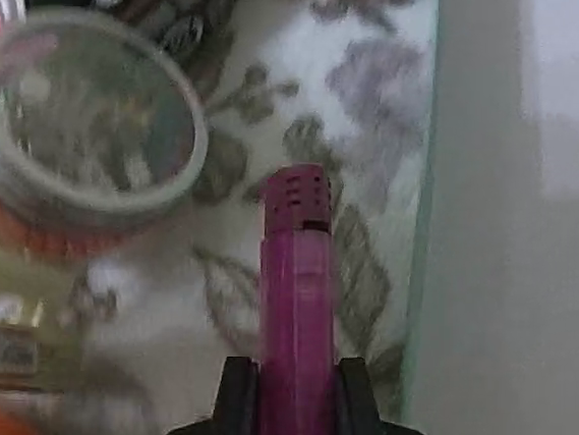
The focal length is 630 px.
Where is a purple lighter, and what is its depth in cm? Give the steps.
Pixel: (295, 258)
Edges: (261, 368), (334, 367)
Apparent size = √((334 - 261)² + (368 - 367)²) = 73 px
Actual size ≈ 1.4 cm
Depth = focal length × actual size / apparent size = 630 × 1.4 / 73 = 12.1 cm
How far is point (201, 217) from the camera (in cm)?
19.0
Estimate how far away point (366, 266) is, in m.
0.18
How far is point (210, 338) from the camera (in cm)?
17.4
